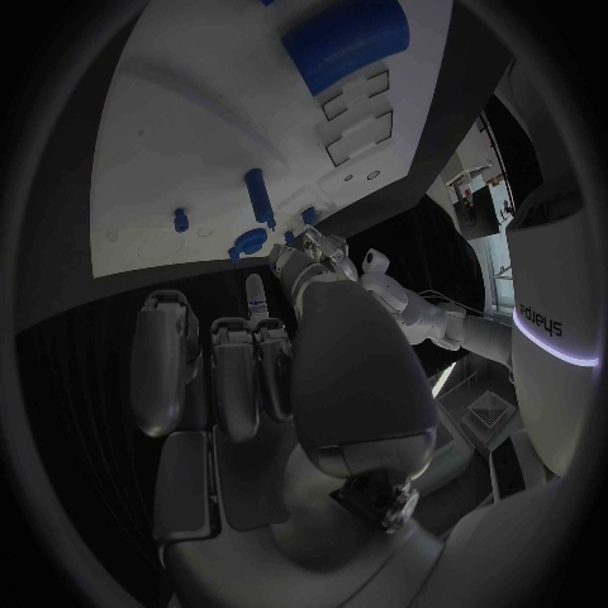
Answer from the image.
Query: What distance is point (447,285) from the camera at?
Result: It's roughly 47.5 inches from the lens.
Query: Along the viewing direction, how far away is point (317,184)?
Result: Roughly 9.0 inches.
Query: Point (171,169) and point (247,219): which one is nearer to the camera?
Result: Pretty sure it's point (171,169).
Query: Say which is nearer to the lens: point (217,253) or point (346,126).
Result: It's point (346,126).
Query: Depth reading at point (335,202)?
Result: That's 12.4 inches.
Query: Find the distance between point (346,126) and point (317,184).
Result: The distance is about 4.5 inches.
